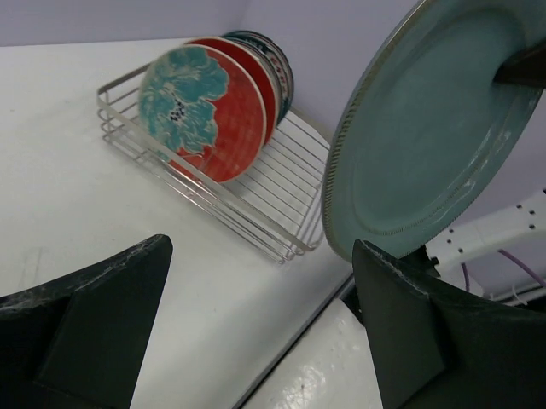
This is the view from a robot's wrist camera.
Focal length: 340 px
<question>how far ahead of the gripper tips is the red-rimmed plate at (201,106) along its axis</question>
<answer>37.8 centimeters</answer>
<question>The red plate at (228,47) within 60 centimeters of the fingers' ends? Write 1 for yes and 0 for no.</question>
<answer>1</answer>
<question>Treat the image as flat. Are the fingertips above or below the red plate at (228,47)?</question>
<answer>below</answer>
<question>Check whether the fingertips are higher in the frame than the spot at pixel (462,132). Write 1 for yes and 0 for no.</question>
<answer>0</answer>
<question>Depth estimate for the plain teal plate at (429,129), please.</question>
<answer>23.9 centimeters</answer>
